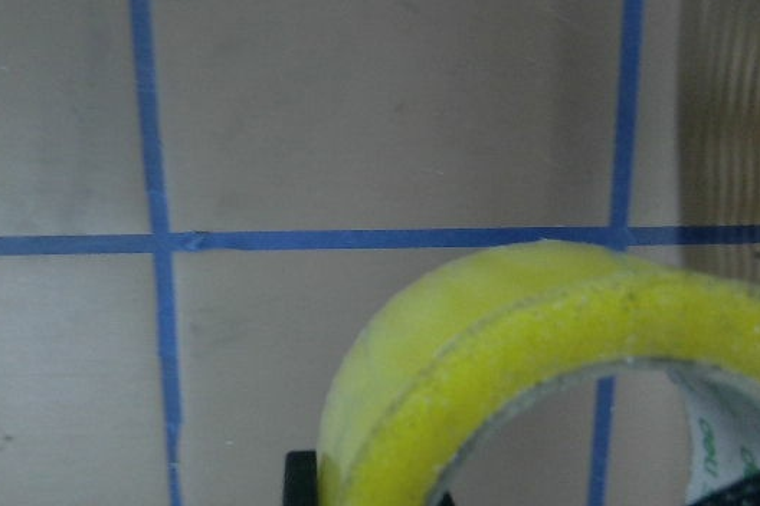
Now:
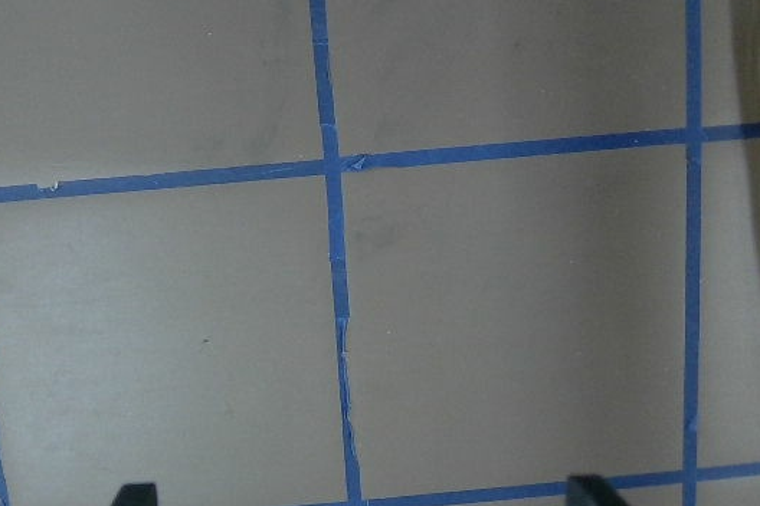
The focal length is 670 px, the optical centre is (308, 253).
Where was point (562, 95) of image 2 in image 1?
[453, 175]
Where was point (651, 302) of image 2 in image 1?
[549, 428]
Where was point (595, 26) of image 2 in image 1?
[501, 91]
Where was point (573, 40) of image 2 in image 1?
[472, 108]
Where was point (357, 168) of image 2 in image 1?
[193, 248]
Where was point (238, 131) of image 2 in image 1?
[42, 193]
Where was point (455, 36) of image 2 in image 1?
[321, 93]
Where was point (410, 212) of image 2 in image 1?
[258, 304]
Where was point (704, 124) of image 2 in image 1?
[632, 223]
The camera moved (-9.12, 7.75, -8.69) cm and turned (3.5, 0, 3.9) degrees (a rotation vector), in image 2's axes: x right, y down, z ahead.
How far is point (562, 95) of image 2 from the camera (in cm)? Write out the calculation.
In image 1: (453, 175)
Lens distortion: small
With the camera's turn undone = (453, 175) rotated by (-3.5, 0, -3.9) degrees = (448, 207)
Shift in x = 448 - 562 = -114 px
Pixels from centre = 448 - 308 = 140 px
Depth = (focal length * move right - pixels from centre * move ahead) / shift = (670 * (-9.12) - 140 * (-8.69)) / (-114) = (-6110.4 - (-1216.6)) / (-114) = -4893.8 / (-114) = 42.9 cm
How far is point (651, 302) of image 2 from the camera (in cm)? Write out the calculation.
In image 1: (549, 428)
Lens distortion: small
With the camera's turn undone = (549, 428) rotated by (-3.5, 0, -3.9) degrees = (566, 455)
Shift in y = 455 - 302 = 153 px
Pixels from centre = 455 - 253 = 202 px
Depth = (focal length * move down - pixels from centre * move ahead) / shift = (670 * 7.75 - 202 * (-8.69)) / 153 = (5192.5 - (-1755.38)) / 153 = 6947.88 / 153 = 45.4 cm
